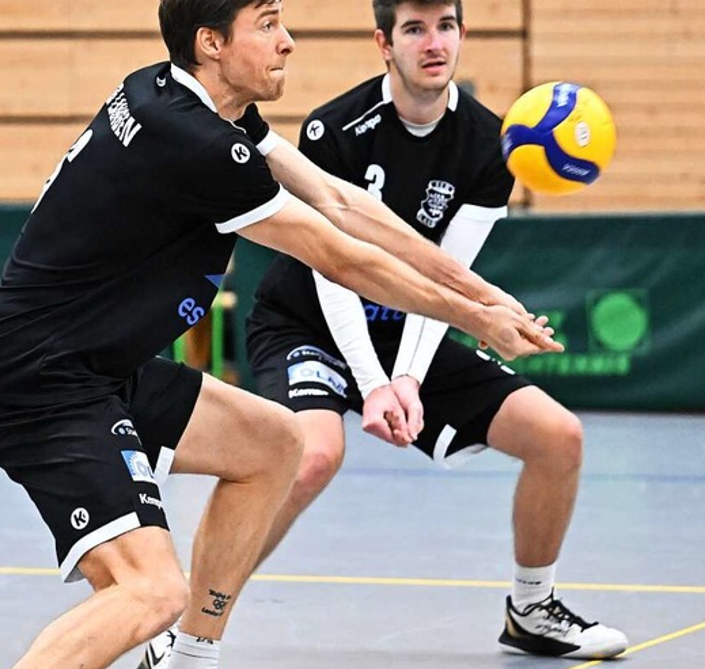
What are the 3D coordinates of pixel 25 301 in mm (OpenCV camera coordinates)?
(-684, -68, 6928)

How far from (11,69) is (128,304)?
18.5 meters

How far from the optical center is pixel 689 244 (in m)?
19.5

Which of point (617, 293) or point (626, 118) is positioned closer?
point (617, 293)

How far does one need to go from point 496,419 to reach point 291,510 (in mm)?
657

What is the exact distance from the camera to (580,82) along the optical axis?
23.7m

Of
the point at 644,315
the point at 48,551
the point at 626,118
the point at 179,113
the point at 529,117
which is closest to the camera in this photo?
the point at 179,113

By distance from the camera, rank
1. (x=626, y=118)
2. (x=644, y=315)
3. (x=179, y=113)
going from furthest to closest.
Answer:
(x=626, y=118)
(x=644, y=315)
(x=179, y=113)

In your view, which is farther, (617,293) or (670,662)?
(617,293)

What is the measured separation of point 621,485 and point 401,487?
0.99 metres

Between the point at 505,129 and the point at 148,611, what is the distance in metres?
2.78

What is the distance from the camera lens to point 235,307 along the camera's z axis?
2061 cm

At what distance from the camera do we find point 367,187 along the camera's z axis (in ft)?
31.3

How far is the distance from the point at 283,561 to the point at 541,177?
3.17 meters

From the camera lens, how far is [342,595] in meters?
10.5

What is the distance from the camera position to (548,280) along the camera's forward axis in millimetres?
19637

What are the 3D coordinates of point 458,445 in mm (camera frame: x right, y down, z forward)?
(293, 308, 9185)

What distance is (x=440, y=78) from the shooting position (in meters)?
9.23

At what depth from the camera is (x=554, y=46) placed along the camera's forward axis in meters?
23.7

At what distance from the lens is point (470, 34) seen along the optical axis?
2395cm

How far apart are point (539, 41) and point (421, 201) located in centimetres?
1447

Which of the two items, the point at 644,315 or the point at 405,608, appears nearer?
the point at 405,608

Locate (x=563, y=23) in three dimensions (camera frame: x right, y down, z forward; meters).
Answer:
(1.51, -2.22, 23.74)
